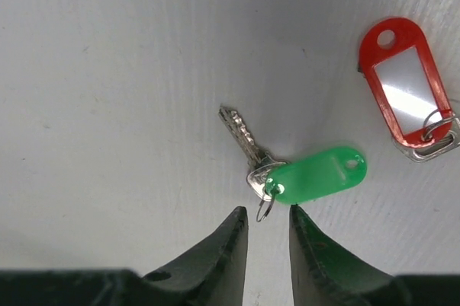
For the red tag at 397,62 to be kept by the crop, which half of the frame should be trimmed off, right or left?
left
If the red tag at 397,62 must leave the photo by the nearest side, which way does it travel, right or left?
right
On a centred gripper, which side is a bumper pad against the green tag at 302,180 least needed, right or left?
left
